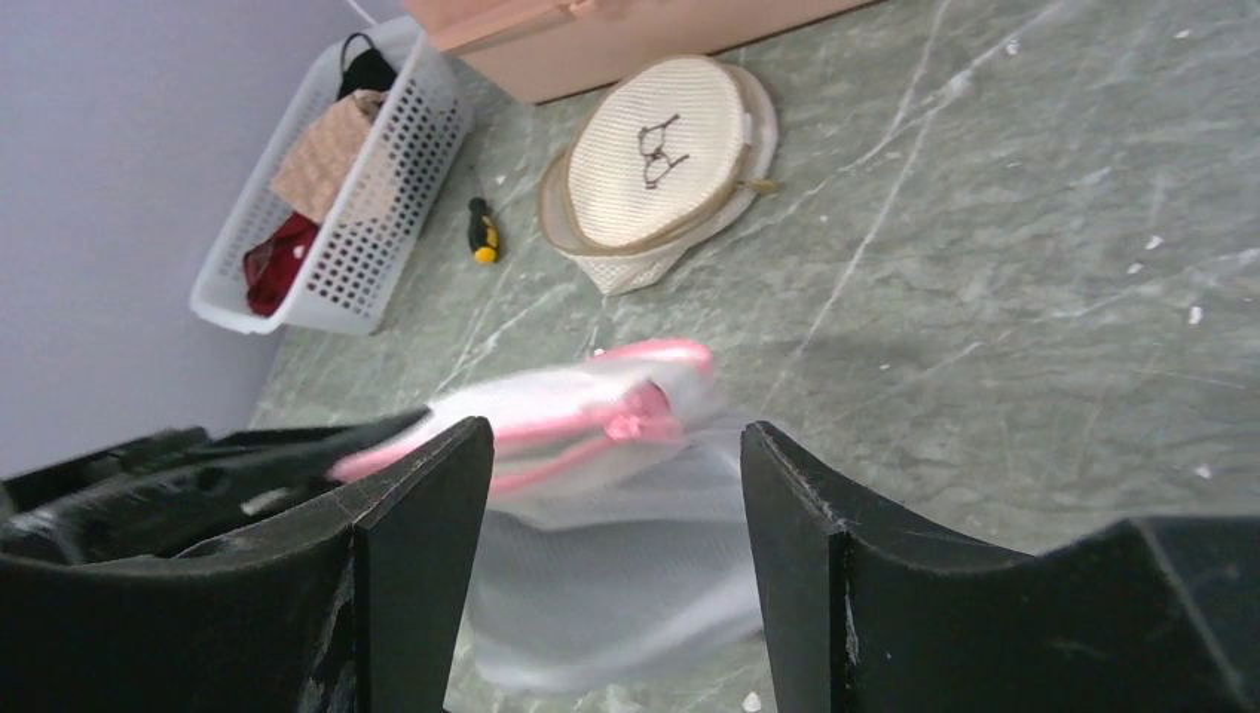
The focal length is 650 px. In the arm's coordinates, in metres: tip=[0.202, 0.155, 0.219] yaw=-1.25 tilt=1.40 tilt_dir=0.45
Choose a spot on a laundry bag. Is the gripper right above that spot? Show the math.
Laundry bag: pixel (654, 181)
Spot straight below the gripper: (893, 565)
Error right in the picture ~ -0.114 m
Error up in the picture ~ 0.273 m
Picture right, in the arm's axes = (cos(yaw), sin(yaw)) = (cos(-1.25), sin(-1.25)) = (0.315, -0.949)
Picture up, in the arm's axes = (-sin(yaw), cos(yaw)) = (0.949, 0.315)
Move = error right * picture right + error up * picture up = -0.114 * (0.315, -0.949) + 0.273 * (0.949, 0.315) = (0.223, 0.194) m
New position = tip + move = (0.202, 0.155) + (0.223, 0.194) = (0.425, 0.349) m
Length of the move = sqrt(0.223**2 + 0.194**2) = 0.296 m
Lined up (within 0.02 m)? 0.296 >= 0.02, so no
